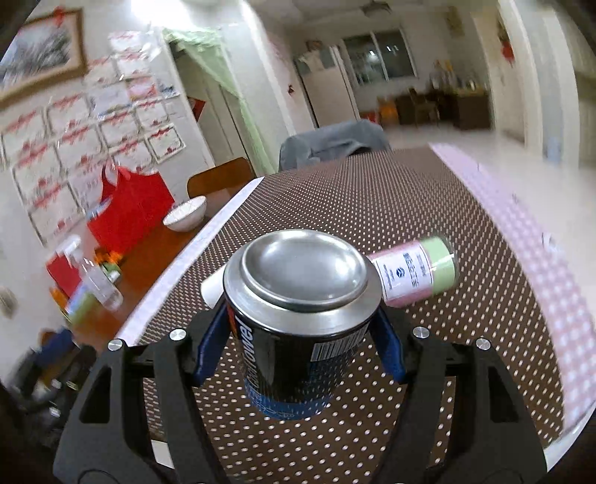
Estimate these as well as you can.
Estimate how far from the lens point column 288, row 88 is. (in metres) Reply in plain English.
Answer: About 2.38 meters from the camera.
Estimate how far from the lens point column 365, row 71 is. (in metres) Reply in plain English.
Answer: About 3.80 meters from the camera.
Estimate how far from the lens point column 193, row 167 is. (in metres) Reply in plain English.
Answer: About 1.44 meters from the camera.
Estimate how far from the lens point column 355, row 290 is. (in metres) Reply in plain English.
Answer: About 0.08 meters from the camera.
